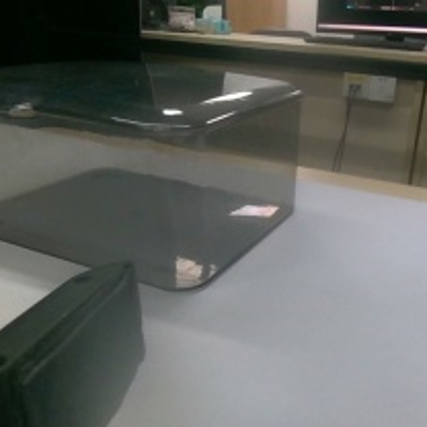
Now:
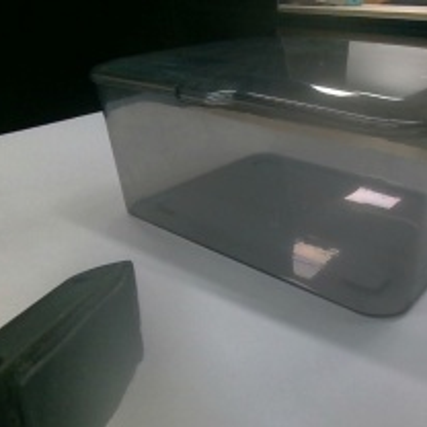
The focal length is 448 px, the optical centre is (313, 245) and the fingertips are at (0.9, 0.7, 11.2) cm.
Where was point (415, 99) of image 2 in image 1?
[192, 108]
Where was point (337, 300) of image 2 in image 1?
[146, 281]
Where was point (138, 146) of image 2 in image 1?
out of view
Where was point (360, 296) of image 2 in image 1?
[165, 276]
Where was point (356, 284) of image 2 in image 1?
[160, 266]
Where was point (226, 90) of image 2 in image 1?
[27, 103]
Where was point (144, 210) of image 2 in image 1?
out of view
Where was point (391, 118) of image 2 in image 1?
[165, 123]
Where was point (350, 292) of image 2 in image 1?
[157, 274]
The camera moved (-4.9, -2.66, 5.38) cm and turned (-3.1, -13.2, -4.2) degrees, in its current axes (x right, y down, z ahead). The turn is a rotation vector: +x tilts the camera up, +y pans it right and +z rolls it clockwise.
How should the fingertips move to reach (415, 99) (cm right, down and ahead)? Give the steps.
Match in image 1: (192, 108)
Lens distortion: small
With the camera's turn undone = (192, 108) rotated by (3.1, 13.2, 4.2) degrees = (308, 81)
Parallax in x = 308 − 415 = -107 px
Pixels from centre = 308 − 313 = -5 px
Depth = (focal length × move right − pixels from centre × move ahead) ÷ parallax = (448 × (-4.9) − (-5) × 5.38) ÷ (-107) = (-2195.2 − (-26.9)) ÷ (-107) = -2168.3 ÷ (-107) = 20.3 cm
Right of the camera = (x − centre x) × depth ÷ focal length = (415 − 313) × 20.3 ÷ 448 = 4.6 cm
Down from the camera = (y − centre y) × depth ÷ focal length = (99 − 245) × 20.3 ÷ 448 = -6.6 cm
Offset = (right, down, depth) − fingertips = (4.6, -6.6, 20.3) − (0.9, 0.7, 11.2) = (3.7, -7.3, 9.1) cm
Between the fingers? no
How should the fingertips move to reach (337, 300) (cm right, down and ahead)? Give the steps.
Match in image 1: (146, 281)
Lens distortion: small
With the camera's turn undone = (146, 281) rotated by (3.1, 13.2, 4.2) degrees = (255, 247)
Parallax in x = 255 − 337 = -82 px
Pixels from centre = 255 − 313 = -58 px
Depth = (focal length × move right − pixels from centre × move ahead) ÷ parallax = (448 × (-4.9) − (-58) × 5.38) ÷ (-82) = (-2195.2 − (-312.04)) ÷ (-82) = -1883.16 ÷ (-82) = 23.0 cm
Right of the camera = (x − centre x) × depth ÷ focal length = (337 − 313) × 23.0 ÷ 448 = 1.2 cm
Down from the camera = (y − centre y) × depth ÷ focal length = (300 − 245) × 23.0 ÷ 448 = 2.8 cm
Offset = (right, down, depth) − fingertips = (1.2, 2.8, 23.0) − (0.9, 0.7, 11.2) = (0.3, 2.1, 11.8) cm
Between the fingers? no
